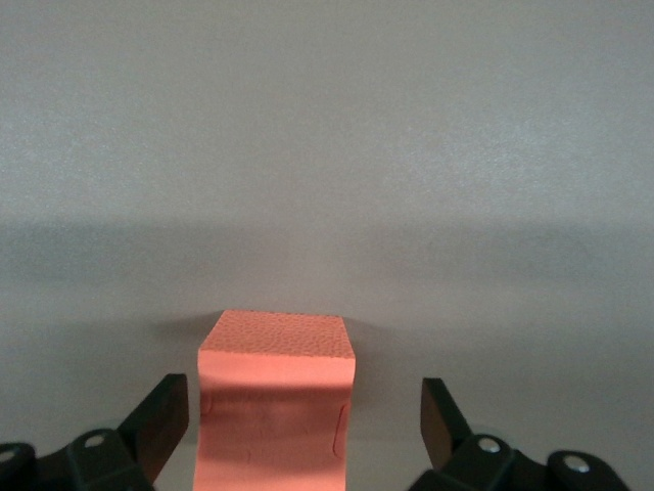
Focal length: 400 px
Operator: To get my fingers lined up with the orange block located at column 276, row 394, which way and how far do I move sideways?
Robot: Left 0.9 centimetres.
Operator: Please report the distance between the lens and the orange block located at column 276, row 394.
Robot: ~14.4 centimetres.
